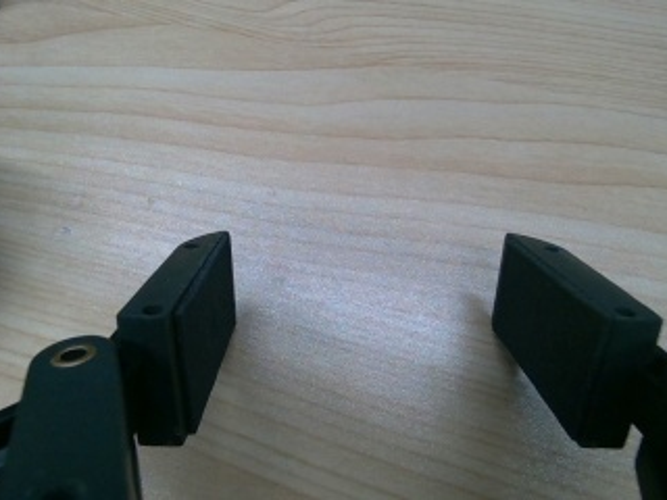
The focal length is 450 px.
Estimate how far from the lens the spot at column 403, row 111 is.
141 mm, roughly.
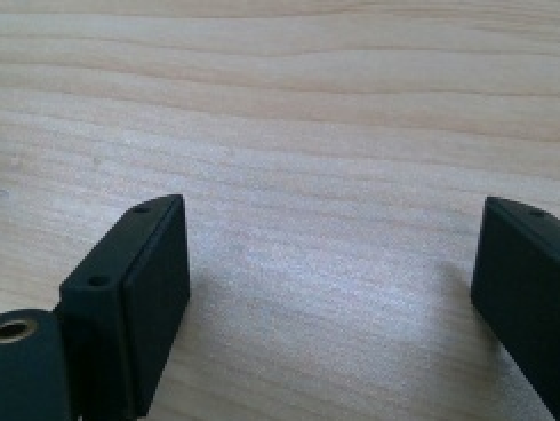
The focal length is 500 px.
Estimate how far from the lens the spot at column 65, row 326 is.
65 mm, roughly.
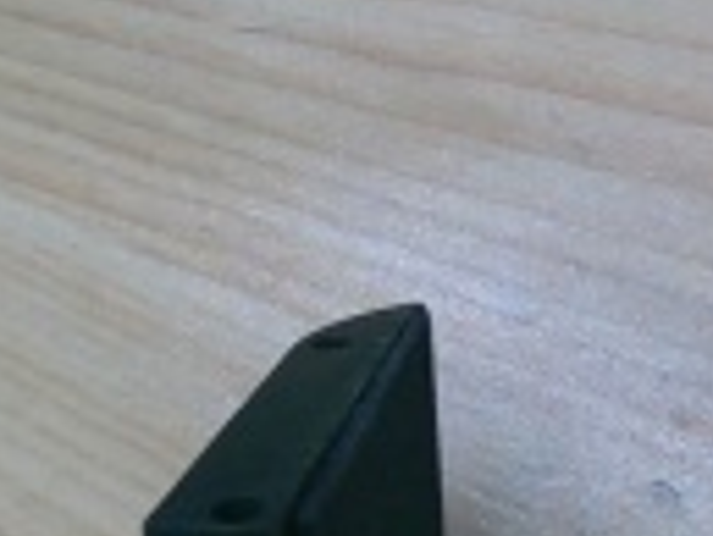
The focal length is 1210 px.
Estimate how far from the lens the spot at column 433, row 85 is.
137 mm, roughly.
